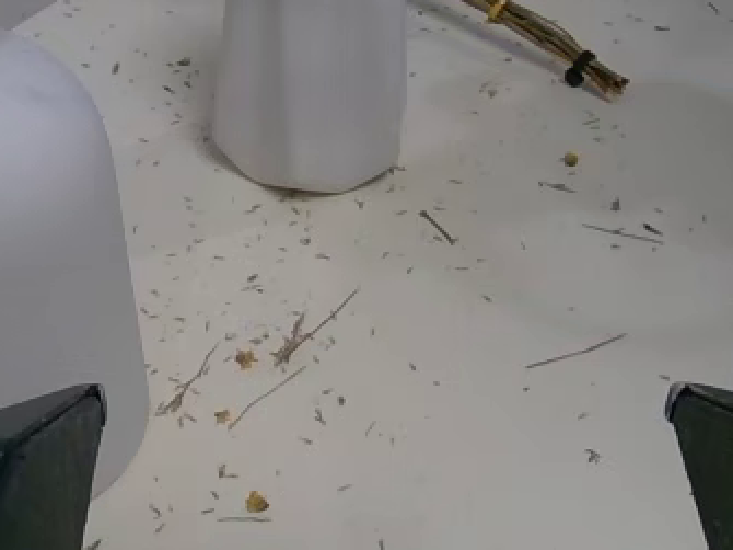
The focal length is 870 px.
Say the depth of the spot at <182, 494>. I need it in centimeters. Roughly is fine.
Approximately 23 centimeters
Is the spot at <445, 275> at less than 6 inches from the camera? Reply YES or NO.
NO
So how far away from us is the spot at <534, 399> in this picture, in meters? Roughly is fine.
Approximately 0.27 meters
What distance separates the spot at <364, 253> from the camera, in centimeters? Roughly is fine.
Approximately 31 centimeters
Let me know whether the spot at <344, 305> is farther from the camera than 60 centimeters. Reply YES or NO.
NO
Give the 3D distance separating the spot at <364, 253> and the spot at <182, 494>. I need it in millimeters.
Approximately 117 millimeters
